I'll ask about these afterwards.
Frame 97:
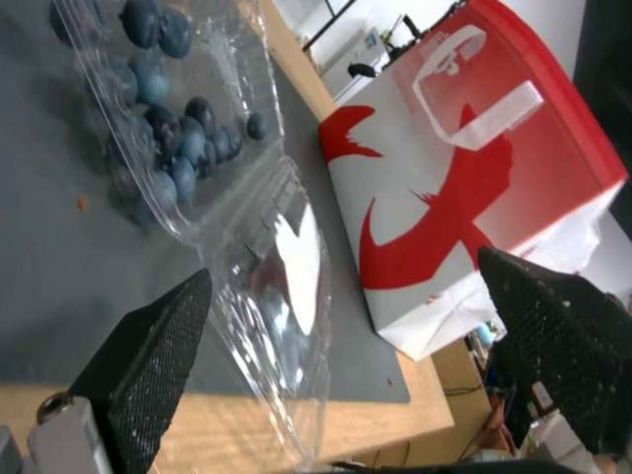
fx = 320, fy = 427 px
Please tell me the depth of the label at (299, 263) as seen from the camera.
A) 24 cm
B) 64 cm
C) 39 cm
A
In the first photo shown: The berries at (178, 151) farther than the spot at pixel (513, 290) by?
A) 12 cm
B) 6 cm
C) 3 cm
B
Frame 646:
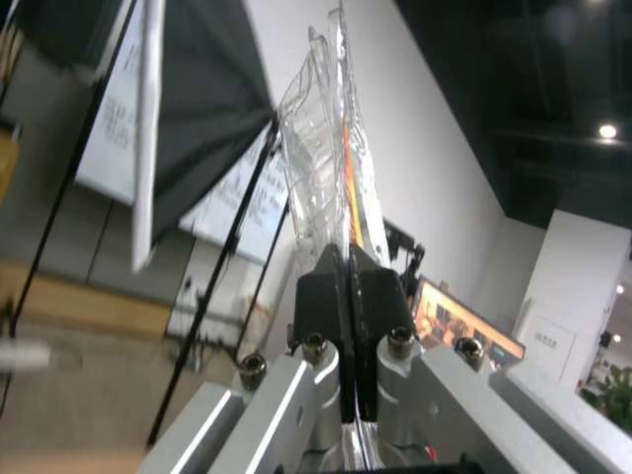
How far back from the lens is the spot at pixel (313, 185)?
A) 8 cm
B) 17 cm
B
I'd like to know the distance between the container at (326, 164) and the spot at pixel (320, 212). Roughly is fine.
2 cm
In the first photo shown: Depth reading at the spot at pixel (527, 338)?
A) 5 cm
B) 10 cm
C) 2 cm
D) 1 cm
B
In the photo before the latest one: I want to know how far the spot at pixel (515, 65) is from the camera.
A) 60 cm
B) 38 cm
B
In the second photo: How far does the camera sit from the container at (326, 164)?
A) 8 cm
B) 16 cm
B
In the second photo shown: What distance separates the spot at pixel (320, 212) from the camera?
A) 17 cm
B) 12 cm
A
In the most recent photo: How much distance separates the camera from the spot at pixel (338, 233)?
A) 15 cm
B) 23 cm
A
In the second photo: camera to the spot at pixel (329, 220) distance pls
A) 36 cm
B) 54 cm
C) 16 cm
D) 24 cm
C
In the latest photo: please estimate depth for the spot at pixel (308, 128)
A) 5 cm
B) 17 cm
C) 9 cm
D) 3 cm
B
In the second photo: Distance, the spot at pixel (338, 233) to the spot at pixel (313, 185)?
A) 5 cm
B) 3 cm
B
